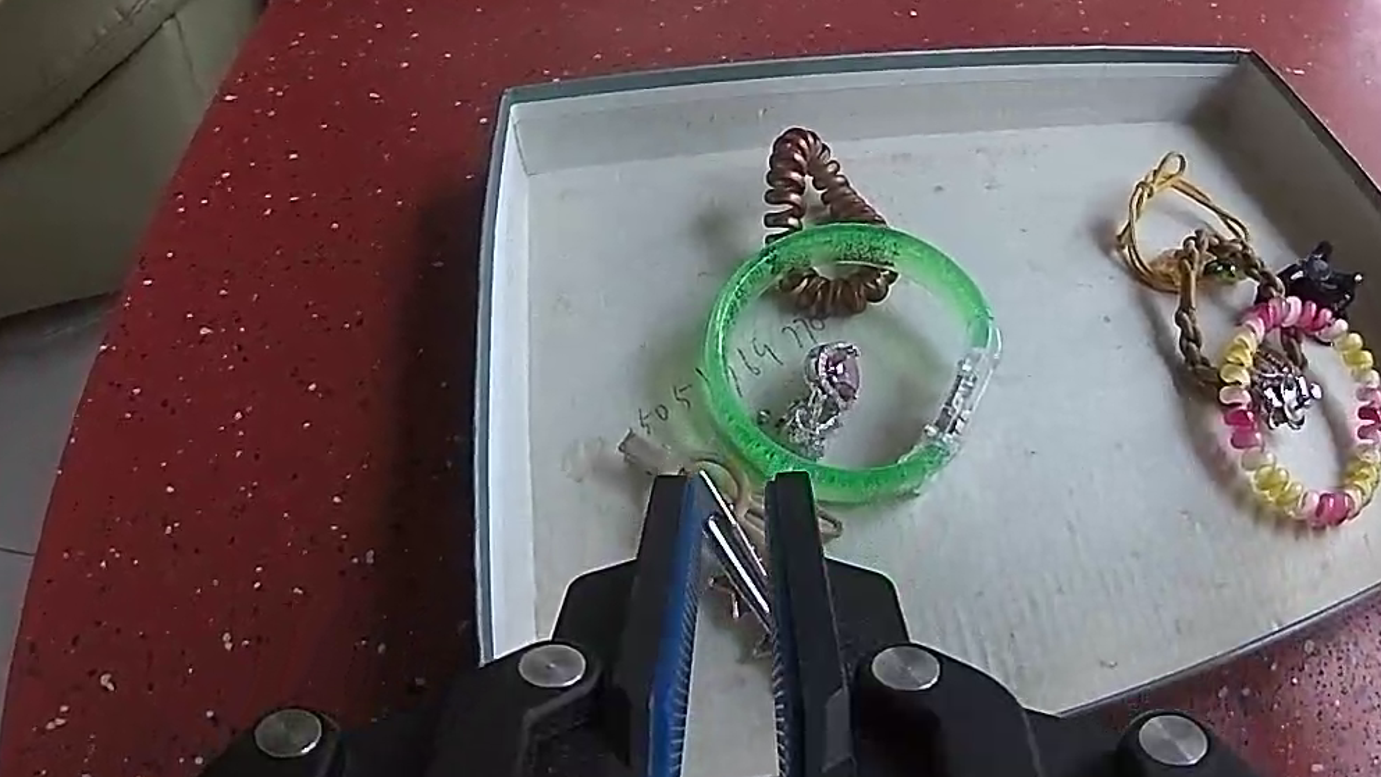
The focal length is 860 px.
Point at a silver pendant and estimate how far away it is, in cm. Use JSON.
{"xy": [824, 401], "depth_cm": 20.9}
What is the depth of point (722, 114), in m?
0.28
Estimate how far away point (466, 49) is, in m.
0.35
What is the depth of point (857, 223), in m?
0.23
